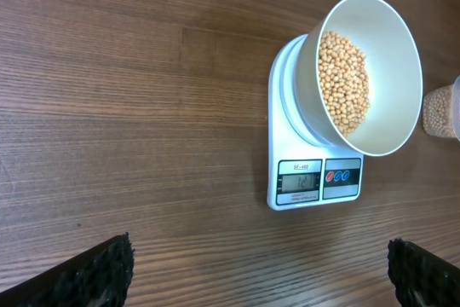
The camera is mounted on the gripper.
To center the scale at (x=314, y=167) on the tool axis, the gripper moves 60 mm right and 97 mm down.
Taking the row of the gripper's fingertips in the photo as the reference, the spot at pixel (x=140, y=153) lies above it.
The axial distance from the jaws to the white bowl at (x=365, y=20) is 281 mm.
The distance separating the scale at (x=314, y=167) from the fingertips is 263 mm.
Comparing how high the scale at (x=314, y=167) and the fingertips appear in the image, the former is higher.
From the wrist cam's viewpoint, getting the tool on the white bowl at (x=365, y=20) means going up.
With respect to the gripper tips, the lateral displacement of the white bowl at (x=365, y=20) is 114 mm right.
